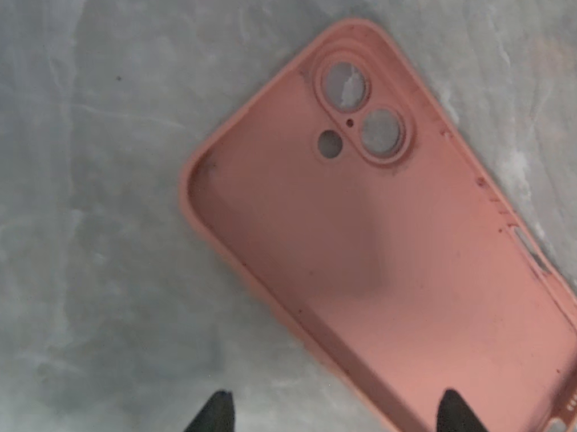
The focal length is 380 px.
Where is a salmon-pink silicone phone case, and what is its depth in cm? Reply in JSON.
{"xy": [384, 249], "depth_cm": 12.1}
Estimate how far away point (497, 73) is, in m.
0.14
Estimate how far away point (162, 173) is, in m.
0.10
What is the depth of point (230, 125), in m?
0.10
